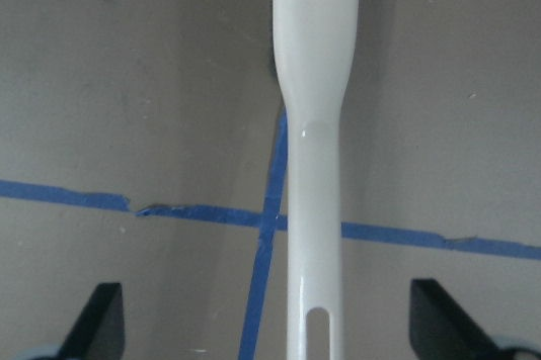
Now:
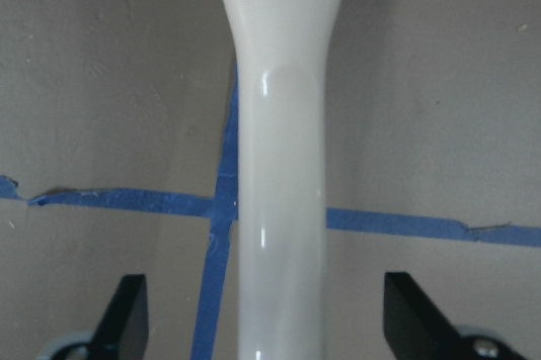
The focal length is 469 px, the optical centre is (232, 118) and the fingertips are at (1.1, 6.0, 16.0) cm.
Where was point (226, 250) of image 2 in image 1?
[270, 252]
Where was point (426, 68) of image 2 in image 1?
[407, 123]
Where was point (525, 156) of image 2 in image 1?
[483, 185]
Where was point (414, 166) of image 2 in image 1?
[403, 192]
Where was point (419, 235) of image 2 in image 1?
[410, 244]
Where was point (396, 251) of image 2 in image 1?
[394, 256]
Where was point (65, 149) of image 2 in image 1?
[163, 176]
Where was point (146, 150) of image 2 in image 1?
[217, 178]
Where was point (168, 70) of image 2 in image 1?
[235, 123]
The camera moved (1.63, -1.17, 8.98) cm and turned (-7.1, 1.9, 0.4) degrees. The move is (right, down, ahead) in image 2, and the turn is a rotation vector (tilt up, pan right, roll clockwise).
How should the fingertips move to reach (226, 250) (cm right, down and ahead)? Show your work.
Same point in image 1: (270, 252)
Lens distortion: small
Corrected for the turn = (270, 252) rotated by (7.1, -1.9, -0.4) degrees = (254, 191)
Disparity in y = 191 - 250 = -59 px
Pixels from centre = 191 - 118 = 73 px
Depth = (focal length · move down - pixels from centre · move ahead) / disparity = (469 · (-1.17) - 73 · 8.98) / (-59) = (-548.73 - 655.54) / (-59) = -1204.27 / (-59) = 20.4 cm
Right of the camera = (x - centre x) · depth / focal length = (226 - 232) · 20.4 / 469 = -0.3 cm
Down from the camera = (y - centre y) · depth / focal length = (250 - 118) · 20.4 / 469 = 5.7 cm
From the fingertips = (right, down, depth) - fingertips = (-0.3, 5.7, 20.4) - (1.1, 6.0, 16.0) = (-1.4, -0.3, 4.4) cm
Between the fingers? no
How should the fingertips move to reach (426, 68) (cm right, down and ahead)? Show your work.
Same point in image 1: (407, 123)
Lens distortion: small
Corrected for the turn = (407, 123) rotated by (7.1, -1.9, -0.4) degrees = (390, 64)
Disparity in x = 390 - 426 = -36 px
Pixels from centre = 390 - 232 = 158 px
Depth = (focal length · move right - pixels from centre · move ahead) / disparity = (469 · 1.63 - 158 · 8.98) / (-36) = (764.47 - 1418.84) / (-36) = -654.37 / (-36) = 18.2 cm
Right of the camera = (x - centre x) · depth / focal length = (426 - 232) · 18.2 / 469 = 7.5 cm
Down from the camera = (y - centre y) · depth / focal length = (68 - 118) · 18.2 / 469 = -1.9 cm
From the fingertips = (right, down, depth) - fingertips = (7.5, -1.9, 18.2) - (1.1, 6.0, 16.0) = (6.4, -7.9, 2.2) cm
Between the fingers? no
